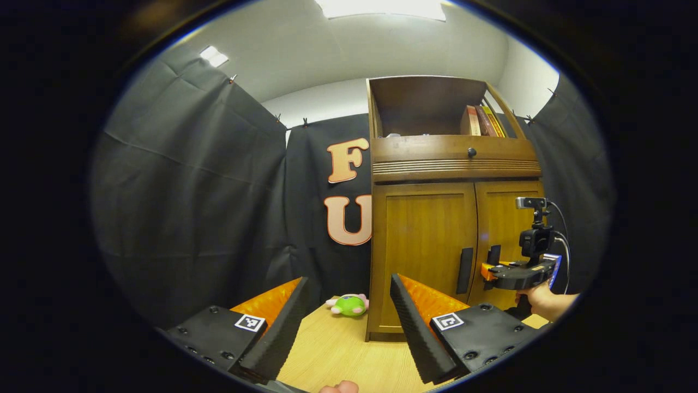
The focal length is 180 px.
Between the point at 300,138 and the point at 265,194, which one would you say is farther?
the point at 300,138

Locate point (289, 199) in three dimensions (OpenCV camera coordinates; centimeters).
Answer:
(-37.8, 0.1, 109.2)

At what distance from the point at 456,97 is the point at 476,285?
91.8 cm

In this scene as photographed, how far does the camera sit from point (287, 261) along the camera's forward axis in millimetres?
967

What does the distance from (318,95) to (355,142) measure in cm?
138.7

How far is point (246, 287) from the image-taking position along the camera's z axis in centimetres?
66.0

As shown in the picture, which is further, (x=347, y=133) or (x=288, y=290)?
(x=347, y=133)

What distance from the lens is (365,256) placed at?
93.2 cm

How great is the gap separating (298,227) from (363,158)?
0.63 m

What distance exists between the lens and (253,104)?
32.06 inches

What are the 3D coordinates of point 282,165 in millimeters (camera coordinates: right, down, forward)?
(-457, -273, 1144)

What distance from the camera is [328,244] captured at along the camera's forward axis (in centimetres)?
103.6

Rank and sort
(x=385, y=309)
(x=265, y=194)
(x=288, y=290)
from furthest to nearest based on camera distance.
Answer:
(x=265, y=194) > (x=385, y=309) > (x=288, y=290)

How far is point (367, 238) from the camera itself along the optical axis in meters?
0.93

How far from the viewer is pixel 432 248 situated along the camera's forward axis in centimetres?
40.4

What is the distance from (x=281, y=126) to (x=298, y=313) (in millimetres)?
1376

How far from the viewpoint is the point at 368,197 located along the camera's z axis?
968mm

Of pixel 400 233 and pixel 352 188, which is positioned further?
pixel 352 188

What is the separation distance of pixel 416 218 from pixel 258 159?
0.91 meters

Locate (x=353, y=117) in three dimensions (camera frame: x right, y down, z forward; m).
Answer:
(0.047, -0.694, 1.176)

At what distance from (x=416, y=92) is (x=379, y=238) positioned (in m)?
0.79

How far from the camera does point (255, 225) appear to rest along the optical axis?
83.2 centimetres

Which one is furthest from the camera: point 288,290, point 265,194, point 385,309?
point 265,194
